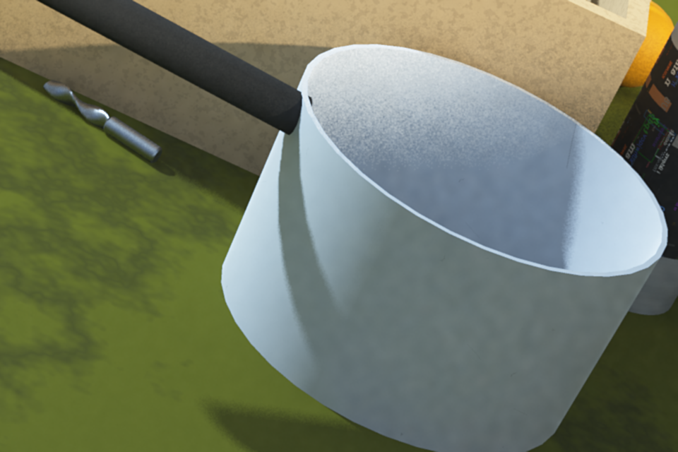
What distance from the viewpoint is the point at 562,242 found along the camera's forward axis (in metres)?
1.258

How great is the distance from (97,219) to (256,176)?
137mm

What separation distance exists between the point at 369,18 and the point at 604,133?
1.130 feet

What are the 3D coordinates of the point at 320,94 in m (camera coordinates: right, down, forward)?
(-0.009, -0.068, 1.211)

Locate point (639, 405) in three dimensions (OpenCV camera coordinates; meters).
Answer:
(0.162, 0.097, 1.261)

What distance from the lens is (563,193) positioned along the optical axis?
125.6 cm

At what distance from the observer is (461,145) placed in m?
1.271

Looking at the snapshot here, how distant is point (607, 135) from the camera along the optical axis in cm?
155.5

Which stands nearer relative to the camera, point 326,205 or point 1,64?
point 326,205

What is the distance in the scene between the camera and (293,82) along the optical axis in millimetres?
1279

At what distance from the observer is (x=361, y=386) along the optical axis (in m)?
1.123

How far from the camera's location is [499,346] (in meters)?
1.109

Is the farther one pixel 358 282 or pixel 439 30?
pixel 439 30

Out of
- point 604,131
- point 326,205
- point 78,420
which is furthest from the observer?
point 604,131

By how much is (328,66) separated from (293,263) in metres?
0.123

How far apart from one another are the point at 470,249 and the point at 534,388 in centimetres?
9.5

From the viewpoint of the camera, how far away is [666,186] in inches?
51.67
